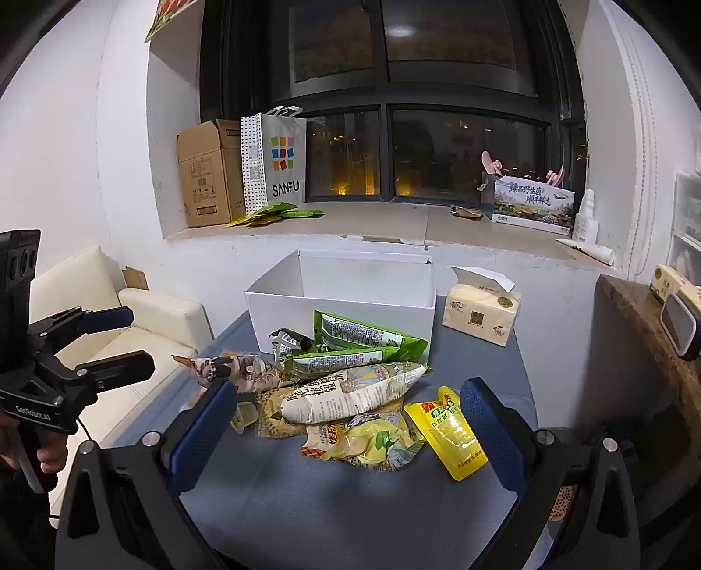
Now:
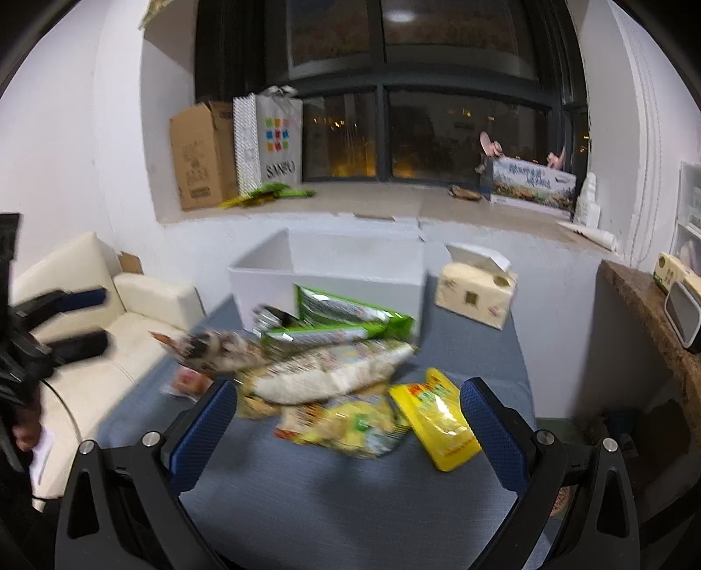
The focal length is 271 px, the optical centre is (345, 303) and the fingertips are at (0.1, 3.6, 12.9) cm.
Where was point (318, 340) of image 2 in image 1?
[338, 362]
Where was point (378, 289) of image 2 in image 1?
[391, 312]
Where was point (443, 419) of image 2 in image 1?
[455, 433]
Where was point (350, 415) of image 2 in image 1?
[372, 432]
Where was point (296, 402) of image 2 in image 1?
[319, 422]
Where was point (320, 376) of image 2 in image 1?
[340, 396]
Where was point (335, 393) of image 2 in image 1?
[356, 413]
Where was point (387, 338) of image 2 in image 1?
[402, 359]
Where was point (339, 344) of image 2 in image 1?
[357, 366]
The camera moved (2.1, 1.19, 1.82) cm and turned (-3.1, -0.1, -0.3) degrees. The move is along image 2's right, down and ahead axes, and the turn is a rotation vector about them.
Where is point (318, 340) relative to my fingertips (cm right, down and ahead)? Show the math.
In image 1: (338, 362)
Lens distortion: small
Corrected for the turn = (338, 362) rotated by (3.1, 0.1, 0.3) degrees = (338, 347)
Parallax in x = 338 - 318 = 20 px
Pixels from centre = 338 - 345 = -7 px
Depth = (focal length × move right - pixels from centre × move ahead) / parallax = (271 × 2.1 - (-7) × 1.82) / 20 = (569.1 - (-12.74)) / 20 = 581.84 / 20 = 29.1 cm
Right of the camera = (x - centre x) × depth / focal length = (318 - 345) × 29.1 / 271 = -2.9 cm
Down from the camera = (y - centre y) × depth / focal length = (340 - 303) × 29.1 / 271 = 4.0 cm
From the fingertips = (right, down, depth) - fingertips = (-2.9, 4.0, 29.1) - (0.1, 3.6, 12.9) = (-3.0, 0.4, 16.2) cm
Between the fingers? no
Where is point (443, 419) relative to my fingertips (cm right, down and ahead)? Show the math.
In image 1: (455, 433)
Lens distortion: too large to triangulate
Depth by eye ≈ 25.3 cm
Right of the camera ≈ 10.4 cm
Down from the camera ≈ 12.3 cm
From the fingertips = (right, down, depth) - fingertips = (10.4, 12.3, 25.3) - (0.1, 3.6, 12.9) = (10.3, 8.7, 12.4) cm
Between the fingers? no
